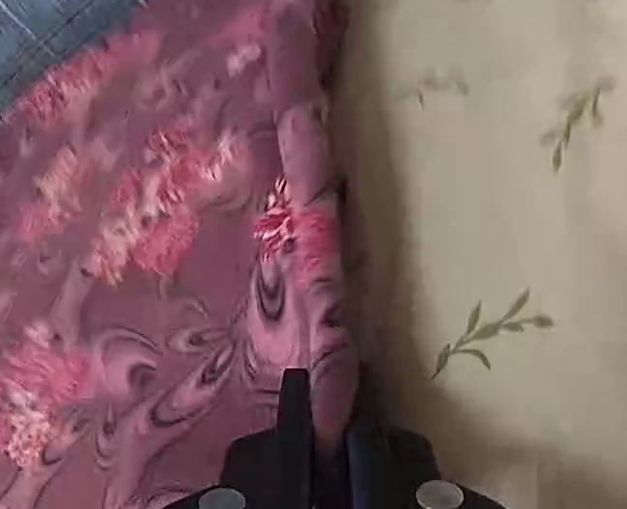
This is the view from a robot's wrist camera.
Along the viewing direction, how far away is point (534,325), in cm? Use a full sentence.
The range from the camera to point (534,325) is 11.3 cm.
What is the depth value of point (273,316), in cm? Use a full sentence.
Point (273,316) has a depth from the camera of 13.9 cm.
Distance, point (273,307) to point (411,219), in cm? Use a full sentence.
The segment joining point (273,307) and point (411,219) has a length of 4.0 cm.
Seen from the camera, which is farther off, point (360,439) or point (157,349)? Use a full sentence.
Of point (360,439) and point (157,349), the camera is farther from point (157,349).
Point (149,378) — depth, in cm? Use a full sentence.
Seen from the camera, point (149,378) lies at a depth of 16.0 cm.
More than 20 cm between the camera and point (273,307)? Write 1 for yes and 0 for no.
0
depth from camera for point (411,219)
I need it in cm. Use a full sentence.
In this image, the depth of point (411,219) is roughly 14.6 cm.
